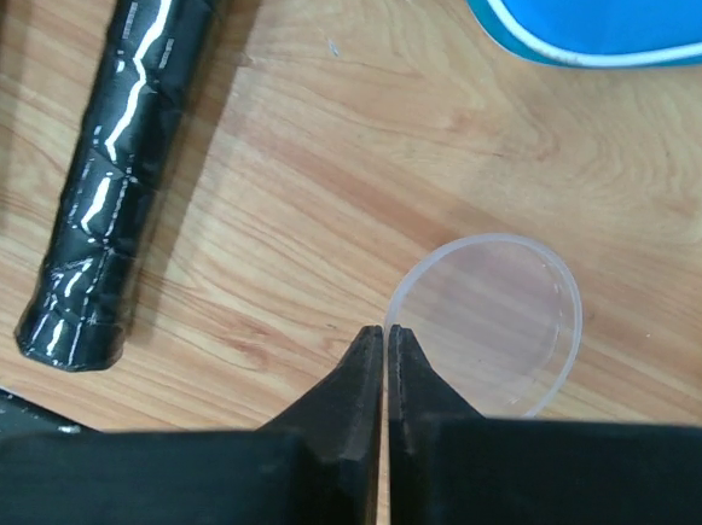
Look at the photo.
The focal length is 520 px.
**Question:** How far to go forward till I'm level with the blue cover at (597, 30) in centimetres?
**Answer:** Approximately 5.3 cm.

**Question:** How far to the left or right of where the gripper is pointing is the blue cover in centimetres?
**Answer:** Right 6.1 cm.

